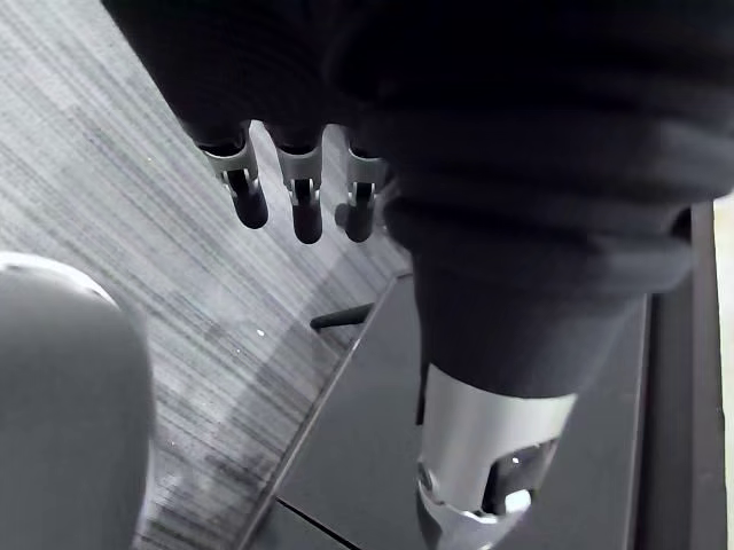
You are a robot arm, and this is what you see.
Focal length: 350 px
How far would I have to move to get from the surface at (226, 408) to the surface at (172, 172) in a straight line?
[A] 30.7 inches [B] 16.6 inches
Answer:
B
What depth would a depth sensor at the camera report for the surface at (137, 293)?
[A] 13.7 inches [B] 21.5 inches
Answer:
B
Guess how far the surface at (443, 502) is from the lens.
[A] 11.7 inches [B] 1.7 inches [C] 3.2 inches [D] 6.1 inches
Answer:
C
